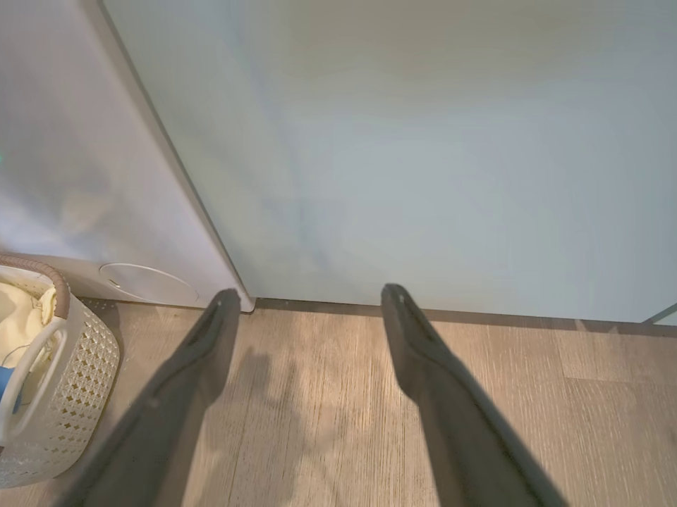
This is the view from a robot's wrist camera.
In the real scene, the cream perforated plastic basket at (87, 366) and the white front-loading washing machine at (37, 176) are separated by 22.4 cm, point to point.
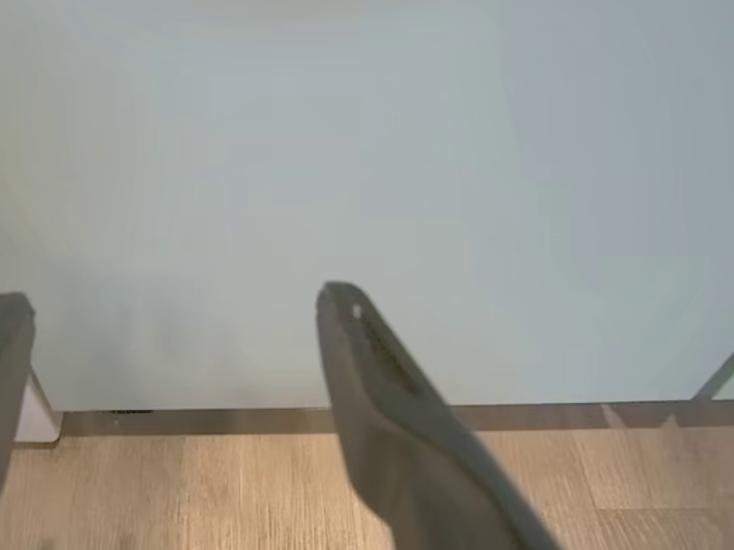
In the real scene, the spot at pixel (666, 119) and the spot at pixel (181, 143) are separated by 19.2 cm, point to point.
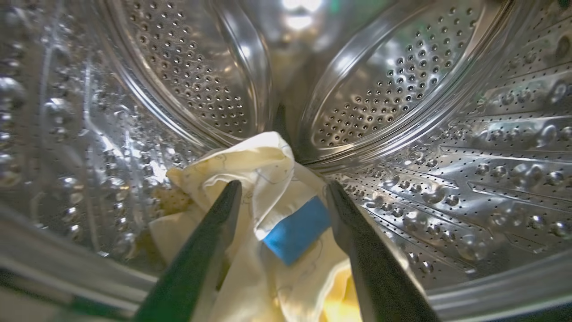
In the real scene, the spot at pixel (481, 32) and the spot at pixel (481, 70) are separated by 4.1 cm, point to point.
